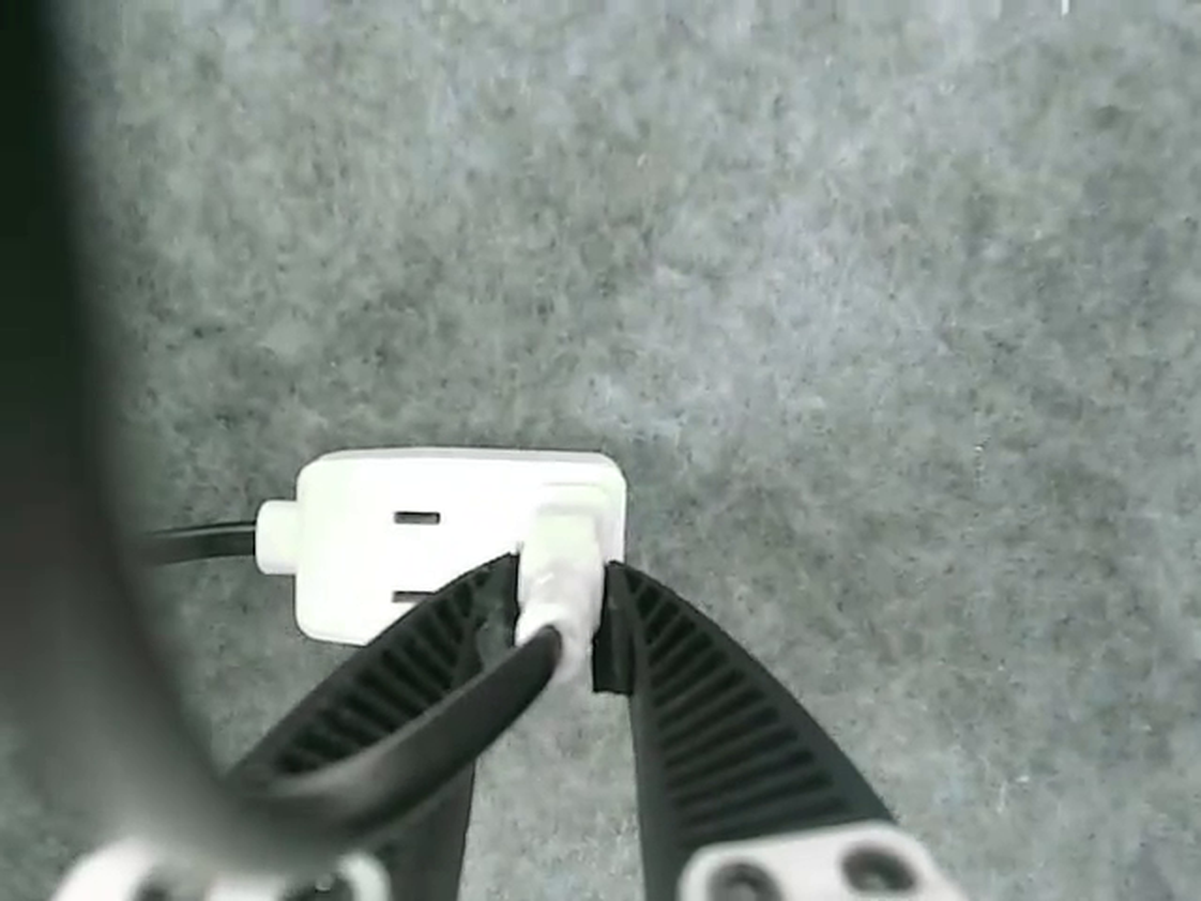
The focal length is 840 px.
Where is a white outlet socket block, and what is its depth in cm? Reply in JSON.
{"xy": [441, 541], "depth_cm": 12.3}
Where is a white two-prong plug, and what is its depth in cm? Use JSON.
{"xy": [563, 558], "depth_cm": 11.7}
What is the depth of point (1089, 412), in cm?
14.2
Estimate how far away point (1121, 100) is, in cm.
13.3
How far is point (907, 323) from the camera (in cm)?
13.8
